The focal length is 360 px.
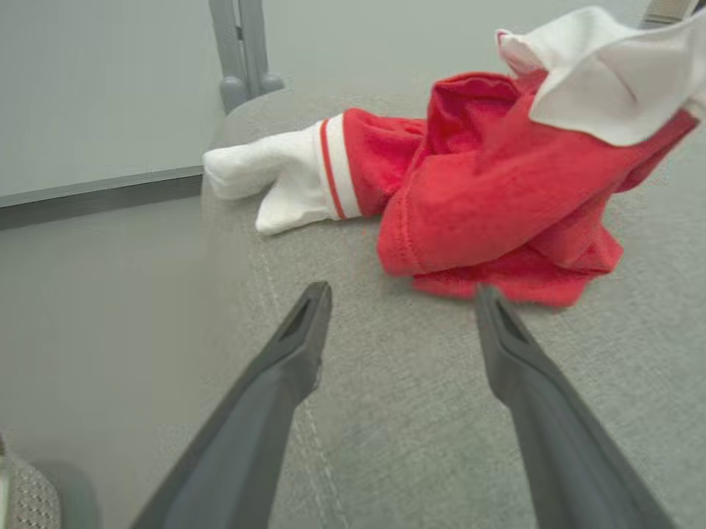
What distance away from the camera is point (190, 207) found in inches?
29.69

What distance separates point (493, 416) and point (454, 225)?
7.9 cm

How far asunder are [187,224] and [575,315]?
2.308 feet

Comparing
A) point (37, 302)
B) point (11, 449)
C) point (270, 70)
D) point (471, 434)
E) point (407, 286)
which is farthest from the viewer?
point (270, 70)

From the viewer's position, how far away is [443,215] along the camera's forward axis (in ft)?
0.487

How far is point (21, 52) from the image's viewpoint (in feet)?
1.674

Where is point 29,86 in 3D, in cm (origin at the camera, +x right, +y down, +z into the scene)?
(-46.9, -25.9, 54.0)

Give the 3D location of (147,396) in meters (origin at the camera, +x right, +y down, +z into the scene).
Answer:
(-0.268, 0.173, 0.493)

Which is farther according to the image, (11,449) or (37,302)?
(37,302)

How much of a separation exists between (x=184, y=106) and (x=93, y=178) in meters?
0.207

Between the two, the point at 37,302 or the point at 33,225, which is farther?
the point at 33,225

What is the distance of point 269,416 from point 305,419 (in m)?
0.092

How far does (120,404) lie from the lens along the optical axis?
485 millimetres

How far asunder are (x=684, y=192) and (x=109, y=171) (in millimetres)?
813

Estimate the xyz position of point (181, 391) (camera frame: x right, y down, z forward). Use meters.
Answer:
(-0.228, 0.170, 0.500)

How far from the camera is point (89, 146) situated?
0.629m

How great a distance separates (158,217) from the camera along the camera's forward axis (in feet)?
2.394

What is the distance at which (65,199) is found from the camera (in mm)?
753

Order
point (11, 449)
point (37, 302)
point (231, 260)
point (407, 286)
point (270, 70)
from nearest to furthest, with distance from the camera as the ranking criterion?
point (407, 286) → point (231, 260) → point (11, 449) → point (37, 302) → point (270, 70)

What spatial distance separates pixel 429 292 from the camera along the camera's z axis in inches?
6.98

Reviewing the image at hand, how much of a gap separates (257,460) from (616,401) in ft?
0.492

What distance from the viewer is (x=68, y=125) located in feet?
1.954

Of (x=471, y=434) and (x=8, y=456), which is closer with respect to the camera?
(x=471, y=434)
